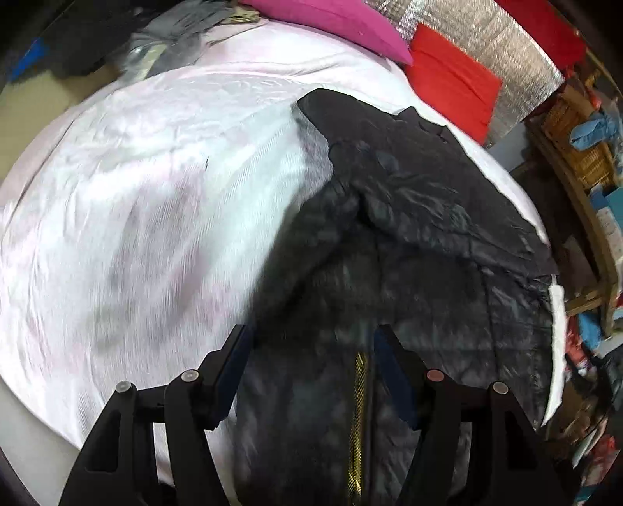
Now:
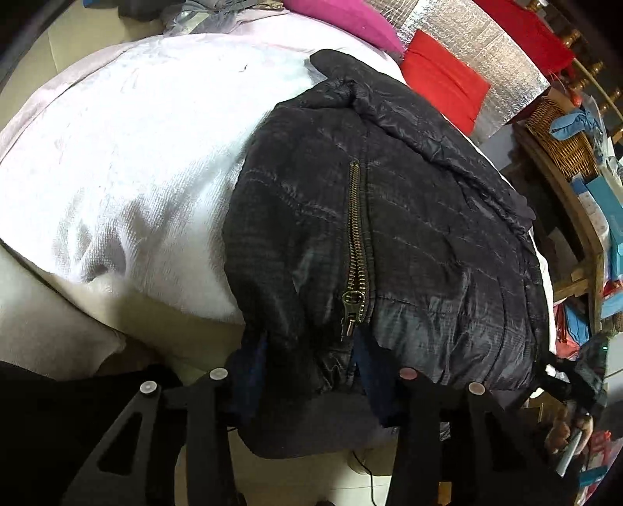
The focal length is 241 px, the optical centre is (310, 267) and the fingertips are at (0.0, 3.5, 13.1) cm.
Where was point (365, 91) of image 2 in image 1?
[382, 203]
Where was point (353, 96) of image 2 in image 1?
[361, 207]
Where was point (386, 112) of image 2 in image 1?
[407, 220]
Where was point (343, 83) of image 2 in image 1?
[349, 192]
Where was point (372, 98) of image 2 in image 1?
[390, 204]
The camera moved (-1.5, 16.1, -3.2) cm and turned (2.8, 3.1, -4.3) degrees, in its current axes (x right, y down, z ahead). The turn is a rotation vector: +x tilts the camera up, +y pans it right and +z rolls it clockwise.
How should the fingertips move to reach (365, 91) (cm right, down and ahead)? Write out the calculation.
Match in image 1: (382, 203)
Lens distortion: too large to triangulate
Estimated depth ≈ 22.3 cm
Right of the camera ≈ 6.5 cm
Down from the camera ≈ -20.8 cm
From the fingertips = (right, down, depth) - fingertips = (6.5, -20.8, 22.3) - (0.0, 3.5, 13.1) = (6.5, -24.3, 9.2) cm
Between the fingers? no
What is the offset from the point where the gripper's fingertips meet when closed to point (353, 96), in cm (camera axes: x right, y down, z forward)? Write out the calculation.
Match in image 1: (361, 207)
Lens distortion: too large to triangulate
Estimated depth ≈ 22.3 cm
Right of the camera ≈ 4.9 cm
Down from the camera ≈ -19.7 cm
From the fingertips = (right, down, depth) - fingertips = (4.9, -19.7, 22.3) - (0.0, 3.5, 13.1) = (4.9, -23.2, 9.2) cm
Between the fingers? no
